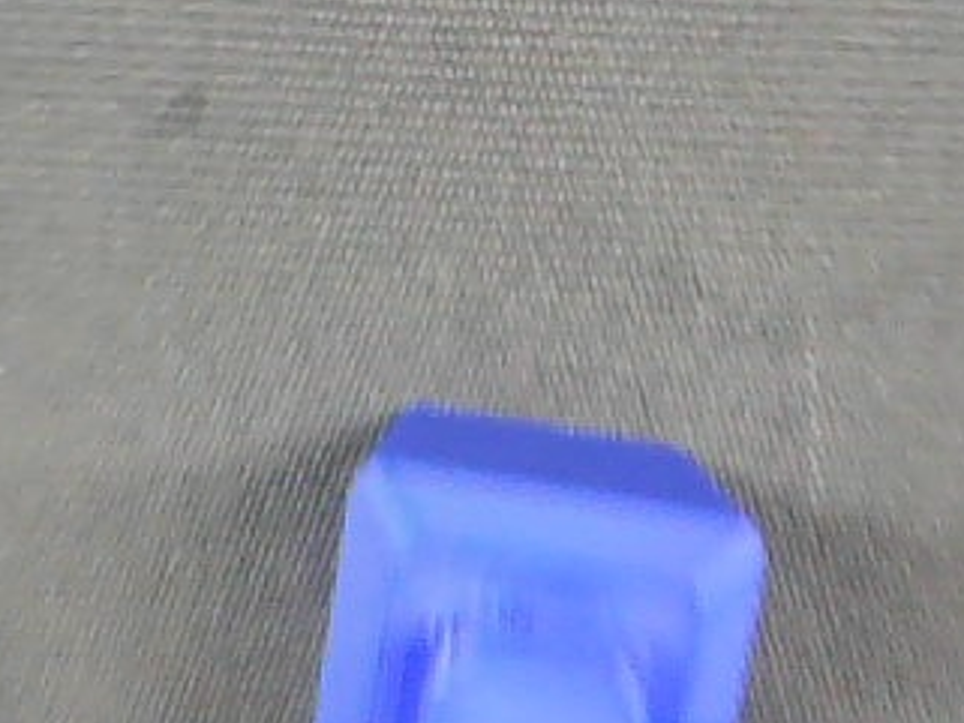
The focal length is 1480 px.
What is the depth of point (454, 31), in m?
0.217
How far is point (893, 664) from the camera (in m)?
0.228
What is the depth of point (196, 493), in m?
0.228
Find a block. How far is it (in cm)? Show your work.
Location: (545, 607)
Edges: (332, 630), (743, 702)
Span in pixels = √((743 - 332)² + (702 - 630)²) = 417 px
Physical span ≈ 4.4 cm
Depth = focal length · physical span / span in pixels = 1480 · 4.4 / 417 = 15.6 cm
